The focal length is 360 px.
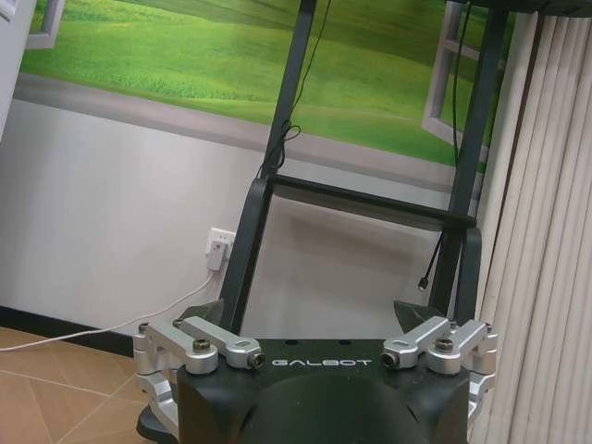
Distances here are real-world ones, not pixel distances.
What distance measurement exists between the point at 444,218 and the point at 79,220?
101.8 cm

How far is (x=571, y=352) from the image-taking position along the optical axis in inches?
37.11

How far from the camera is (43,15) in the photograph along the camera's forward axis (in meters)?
1.10

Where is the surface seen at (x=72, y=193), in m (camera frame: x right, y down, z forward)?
(-0.663, -0.092, 1.088)

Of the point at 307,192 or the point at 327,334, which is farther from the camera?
the point at 327,334

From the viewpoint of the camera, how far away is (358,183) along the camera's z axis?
108.6 centimetres

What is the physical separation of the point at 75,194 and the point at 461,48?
4.072 feet

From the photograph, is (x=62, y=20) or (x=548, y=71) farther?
(x=62, y=20)

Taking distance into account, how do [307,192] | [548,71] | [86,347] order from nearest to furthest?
[307,192], [548,71], [86,347]

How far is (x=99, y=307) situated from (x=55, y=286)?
0.493 feet

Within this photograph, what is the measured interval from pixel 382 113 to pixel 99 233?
0.93 m

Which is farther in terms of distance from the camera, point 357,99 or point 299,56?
point 357,99

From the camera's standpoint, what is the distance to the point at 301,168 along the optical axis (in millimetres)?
1090

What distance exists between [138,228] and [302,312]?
1.798 feet

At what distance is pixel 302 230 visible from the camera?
1.08m

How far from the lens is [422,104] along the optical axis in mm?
1095

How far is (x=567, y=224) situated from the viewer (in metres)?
0.94

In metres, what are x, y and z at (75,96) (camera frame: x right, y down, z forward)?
(-0.661, -0.390, 1.096)

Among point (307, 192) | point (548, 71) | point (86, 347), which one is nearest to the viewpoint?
point (307, 192)

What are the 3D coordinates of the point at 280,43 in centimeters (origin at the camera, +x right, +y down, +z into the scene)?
(-3.4, -55.3, 110.0)

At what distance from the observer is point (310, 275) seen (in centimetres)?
107.4

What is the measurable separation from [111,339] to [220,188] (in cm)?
55.4

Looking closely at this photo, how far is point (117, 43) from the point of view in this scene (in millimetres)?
1101
